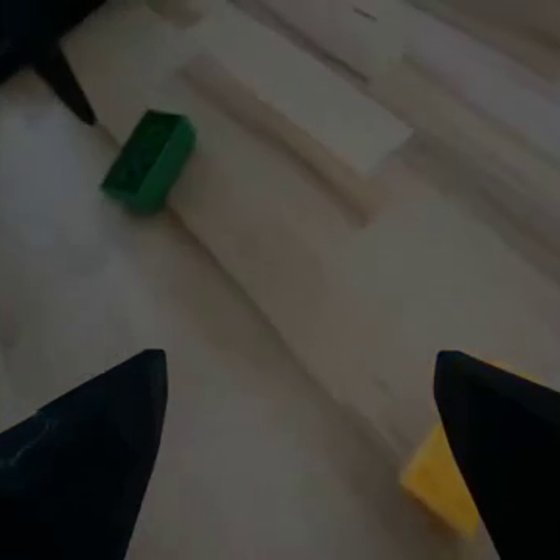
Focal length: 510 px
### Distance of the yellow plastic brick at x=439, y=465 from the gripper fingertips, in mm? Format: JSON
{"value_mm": 119}

